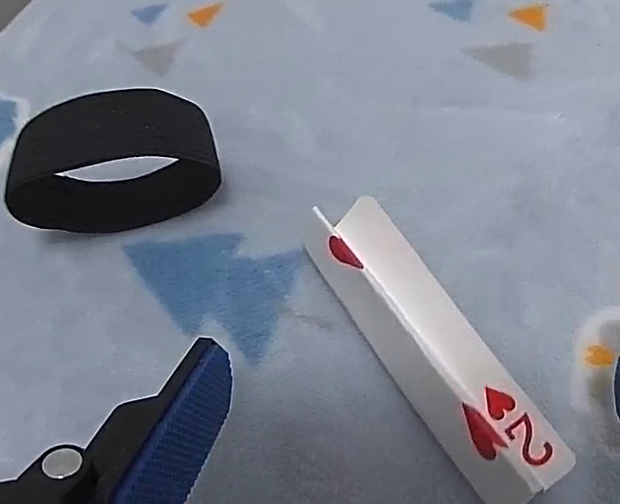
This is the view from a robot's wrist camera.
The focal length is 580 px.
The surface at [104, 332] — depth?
15.5 centimeters
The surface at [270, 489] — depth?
12.5 centimeters
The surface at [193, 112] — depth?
15.0 centimeters
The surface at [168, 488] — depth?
9.0 centimeters
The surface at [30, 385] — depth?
15.0 centimeters
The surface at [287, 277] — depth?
15.3 centimeters
